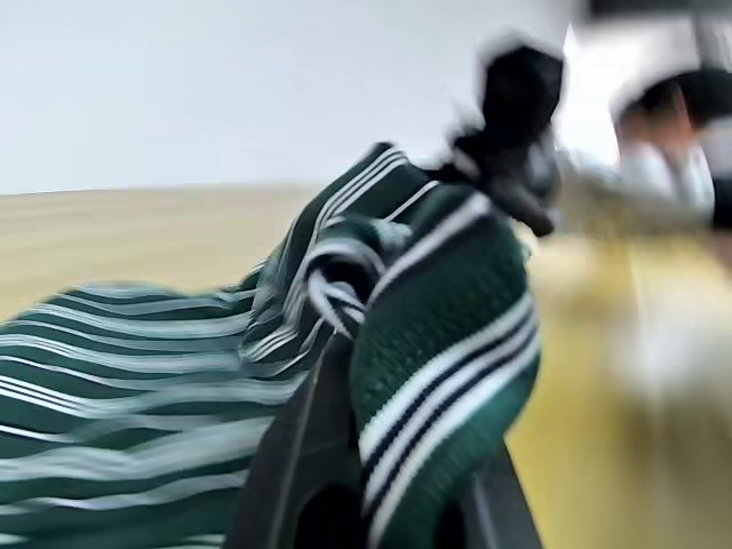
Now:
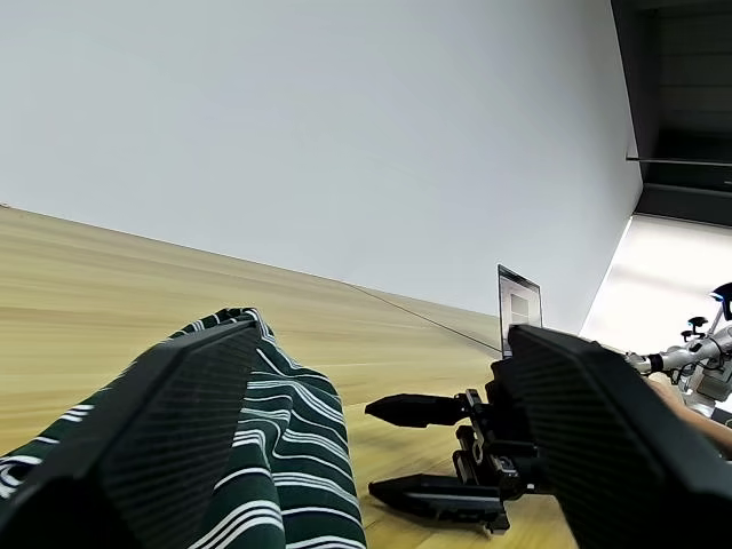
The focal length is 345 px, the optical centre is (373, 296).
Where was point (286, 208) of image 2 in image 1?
[207, 112]
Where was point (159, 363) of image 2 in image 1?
on the gripper
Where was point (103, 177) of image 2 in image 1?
out of view
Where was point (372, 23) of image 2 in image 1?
out of view
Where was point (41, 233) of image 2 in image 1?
out of view
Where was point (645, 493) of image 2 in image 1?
on the gripper
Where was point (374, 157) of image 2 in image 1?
[292, 18]
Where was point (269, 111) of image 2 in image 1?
out of view
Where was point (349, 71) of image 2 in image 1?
out of view
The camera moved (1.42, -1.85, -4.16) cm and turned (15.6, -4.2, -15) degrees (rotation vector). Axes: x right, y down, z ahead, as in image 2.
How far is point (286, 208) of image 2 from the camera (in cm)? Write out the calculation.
Same point in image 1: (207, 112)
Lens distortion: small
Without the rotation = (207, 112) rotated by (-15.6, 4.2, 15) degrees = (287, 194)
Parallax in y = 194 - 208 = -14 px
Pixels from centre = 194 - 296 = -102 px
Depth = (focal length * move down - pixels from centre * move ahead) / parallax = (345 * (-1.85) - (-102) * (-4.16)) / (-14) = (-638.25 - 424.32) / (-14) = -1062.57 / (-14) = 75.9 cm
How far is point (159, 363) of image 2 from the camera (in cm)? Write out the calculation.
Same point in image 1: it moves with the camera, so can't triangulate
Estimated depth: about 6.1 cm
